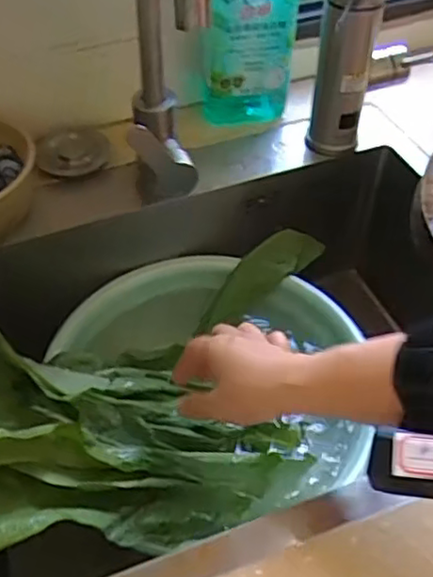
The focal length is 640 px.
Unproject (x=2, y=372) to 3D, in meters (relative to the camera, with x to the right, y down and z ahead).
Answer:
(-0.178, 0.070, 0.532)

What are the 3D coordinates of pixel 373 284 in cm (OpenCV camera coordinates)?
(20.5, -0.6, 85.9)

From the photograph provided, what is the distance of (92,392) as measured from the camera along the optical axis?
0.569m

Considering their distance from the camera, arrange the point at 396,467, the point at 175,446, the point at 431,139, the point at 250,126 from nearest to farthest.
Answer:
the point at 396,467 → the point at 175,446 → the point at 250,126 → the point at 431,139

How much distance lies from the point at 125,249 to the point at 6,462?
1.006ft

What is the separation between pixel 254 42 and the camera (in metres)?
0.666

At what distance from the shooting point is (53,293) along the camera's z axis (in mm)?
761

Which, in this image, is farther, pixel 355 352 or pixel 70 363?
pixel 70 363

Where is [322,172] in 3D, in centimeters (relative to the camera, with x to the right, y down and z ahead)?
(11.8, -13.0, 72.0)

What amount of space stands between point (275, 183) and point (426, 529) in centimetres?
37.9

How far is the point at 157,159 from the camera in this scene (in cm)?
57.4

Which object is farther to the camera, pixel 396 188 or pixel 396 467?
pixel 396 188

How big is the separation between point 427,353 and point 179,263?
377 millimetres

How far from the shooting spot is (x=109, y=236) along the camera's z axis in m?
0.708

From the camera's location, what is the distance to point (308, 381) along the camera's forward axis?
43.5 centimetres

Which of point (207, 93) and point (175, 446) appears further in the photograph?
point (207, 93)

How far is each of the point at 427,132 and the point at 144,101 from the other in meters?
0.414

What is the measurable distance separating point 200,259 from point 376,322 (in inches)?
11.41

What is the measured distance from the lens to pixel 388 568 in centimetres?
44.1

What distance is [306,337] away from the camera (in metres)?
0.726

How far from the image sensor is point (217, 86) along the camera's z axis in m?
0.710

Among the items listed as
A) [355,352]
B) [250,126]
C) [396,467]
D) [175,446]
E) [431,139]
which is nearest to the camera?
[396,467]

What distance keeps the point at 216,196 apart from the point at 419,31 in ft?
1.187
